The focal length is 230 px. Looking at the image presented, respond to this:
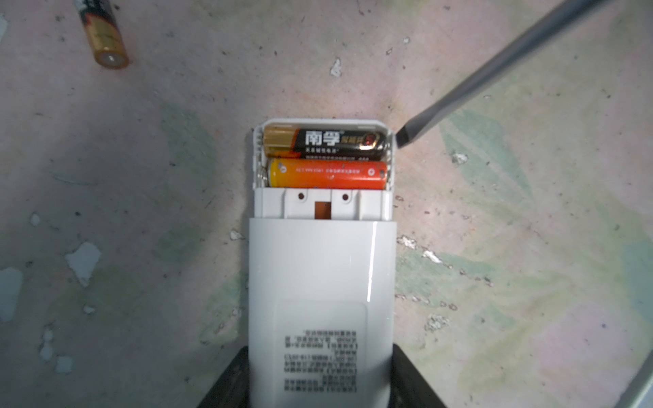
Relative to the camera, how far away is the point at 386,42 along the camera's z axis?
0.096 meters

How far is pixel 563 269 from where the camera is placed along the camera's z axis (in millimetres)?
101

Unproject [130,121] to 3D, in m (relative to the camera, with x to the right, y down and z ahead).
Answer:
(-0.077, -0.039, 0.094)

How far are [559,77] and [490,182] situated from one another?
0.051 m

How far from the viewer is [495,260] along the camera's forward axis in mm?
100

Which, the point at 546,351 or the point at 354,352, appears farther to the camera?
the point at 546,351

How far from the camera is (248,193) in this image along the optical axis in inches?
3.79

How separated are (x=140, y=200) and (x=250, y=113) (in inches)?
2.23

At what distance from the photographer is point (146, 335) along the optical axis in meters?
0.097

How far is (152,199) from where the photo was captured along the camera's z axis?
9.5 centimetres

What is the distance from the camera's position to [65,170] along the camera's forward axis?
94 mm

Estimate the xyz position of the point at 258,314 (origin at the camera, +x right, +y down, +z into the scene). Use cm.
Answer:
(-2.1, 3.0, 8.1)

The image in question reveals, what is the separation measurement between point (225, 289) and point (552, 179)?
14.8 cm

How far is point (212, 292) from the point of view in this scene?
97 mm

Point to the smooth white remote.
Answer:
(321, 269)

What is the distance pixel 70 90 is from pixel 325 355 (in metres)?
0.140
